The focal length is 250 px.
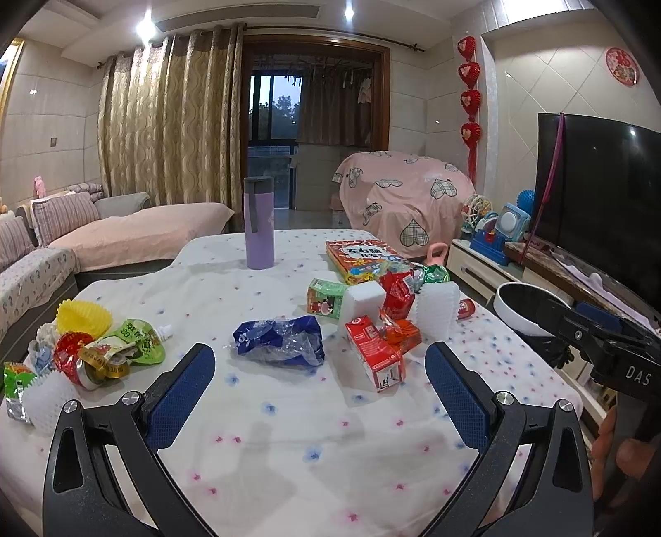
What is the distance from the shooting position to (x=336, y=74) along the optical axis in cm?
261.2

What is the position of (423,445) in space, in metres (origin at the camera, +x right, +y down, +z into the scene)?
(0.103, 0.170, 0.190)

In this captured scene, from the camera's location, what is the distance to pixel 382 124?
220.5 centimetres

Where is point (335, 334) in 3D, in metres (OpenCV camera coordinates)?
(0.026, 0.092, 0.362)

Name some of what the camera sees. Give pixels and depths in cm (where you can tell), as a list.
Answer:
- TV (599, 194)
- yellow cup (83, 316)
- purple flask (259, 223): 50.7 cm
- red carton (374, 357): 25.8 cm
- sofa (124, 231): 129.8 cm
- crumpled blue wrapper (279, 341): 28.3 cm

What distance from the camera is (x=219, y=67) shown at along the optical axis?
167.6cm

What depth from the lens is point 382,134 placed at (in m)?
2.243

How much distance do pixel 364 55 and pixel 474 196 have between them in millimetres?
1963

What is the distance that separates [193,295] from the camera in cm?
42.9

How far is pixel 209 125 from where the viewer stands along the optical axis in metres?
1.909

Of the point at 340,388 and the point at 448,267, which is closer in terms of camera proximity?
the point at 340,388

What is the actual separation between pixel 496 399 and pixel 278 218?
137.17 inches

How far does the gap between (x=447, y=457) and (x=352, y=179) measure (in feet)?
7.187

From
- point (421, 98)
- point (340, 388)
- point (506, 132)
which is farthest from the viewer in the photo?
point (421, 98)

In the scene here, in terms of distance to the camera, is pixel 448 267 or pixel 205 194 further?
pixel 205 194

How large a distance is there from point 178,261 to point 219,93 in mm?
2100

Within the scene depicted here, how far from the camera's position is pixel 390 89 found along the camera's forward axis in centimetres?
205.6

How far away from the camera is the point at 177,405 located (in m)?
0.072
